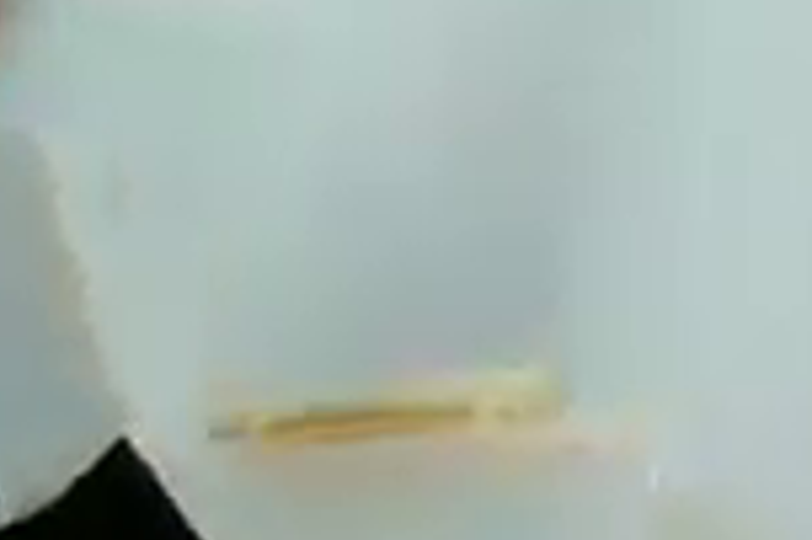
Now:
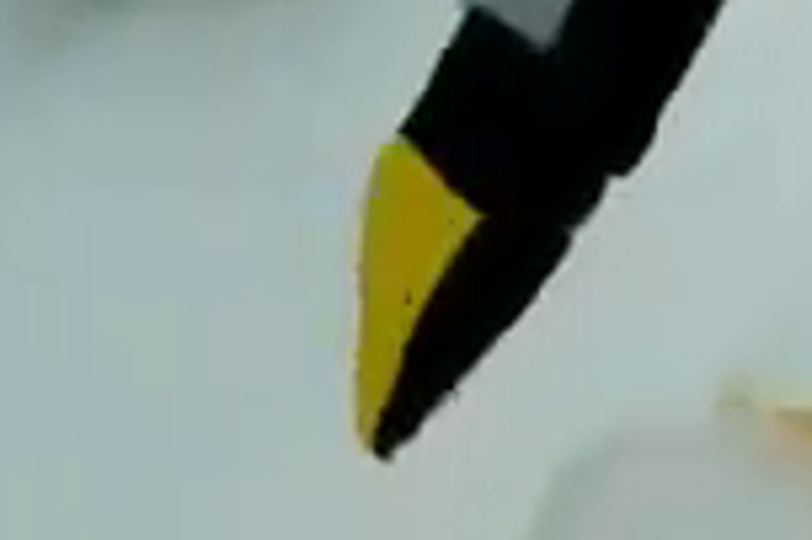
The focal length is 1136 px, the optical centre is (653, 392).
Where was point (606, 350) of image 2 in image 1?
[230, 380]
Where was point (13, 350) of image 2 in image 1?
out of view
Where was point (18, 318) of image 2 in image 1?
out of view
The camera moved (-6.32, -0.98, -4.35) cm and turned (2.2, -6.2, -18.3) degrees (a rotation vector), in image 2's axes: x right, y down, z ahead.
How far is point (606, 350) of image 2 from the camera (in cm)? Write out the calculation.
In image 1: (230, 380)
Lens distortion: too large to triangulate
Depth ≈ 34.7 cm
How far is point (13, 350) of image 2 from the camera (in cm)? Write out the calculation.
In image 1: out of view, so can't triangulate
Depth ≈ 36.6 cm
